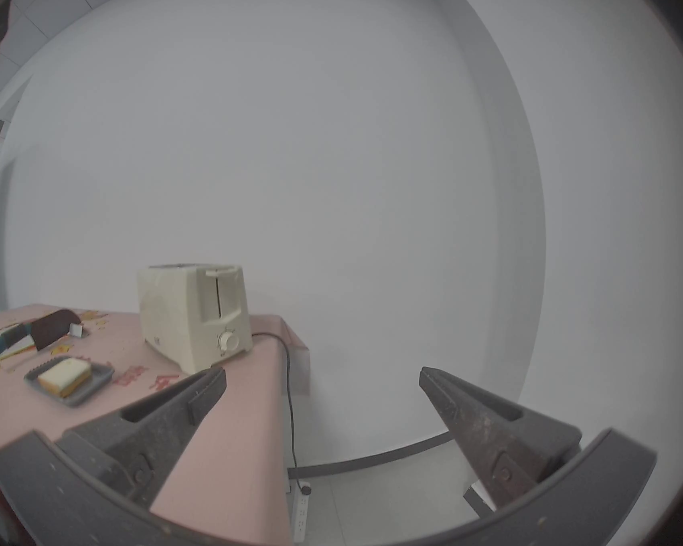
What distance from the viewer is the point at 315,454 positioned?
616 mm

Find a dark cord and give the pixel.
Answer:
[288,378]

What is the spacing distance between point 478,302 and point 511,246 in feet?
0.90

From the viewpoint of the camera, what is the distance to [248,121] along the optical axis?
1.565 ft

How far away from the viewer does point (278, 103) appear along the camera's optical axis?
48.8 centimetres

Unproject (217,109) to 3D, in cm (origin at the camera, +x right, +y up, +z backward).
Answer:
(-35.1, 48.0, -44.9)

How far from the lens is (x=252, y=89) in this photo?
0.46m

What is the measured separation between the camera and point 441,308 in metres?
0.63

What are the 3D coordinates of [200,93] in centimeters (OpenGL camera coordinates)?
(-41.5, 54.9, -42.4)

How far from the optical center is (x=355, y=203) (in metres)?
0.56

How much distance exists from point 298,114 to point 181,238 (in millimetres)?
483

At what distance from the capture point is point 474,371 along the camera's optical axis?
0.63m

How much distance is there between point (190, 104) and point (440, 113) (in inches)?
32.32

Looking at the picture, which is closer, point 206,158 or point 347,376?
point 206,158

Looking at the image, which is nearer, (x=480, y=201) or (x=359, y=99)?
(x=359, y=99)

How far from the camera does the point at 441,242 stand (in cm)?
62.0

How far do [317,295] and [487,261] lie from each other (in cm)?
60.0

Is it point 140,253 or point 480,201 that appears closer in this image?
point 140,253
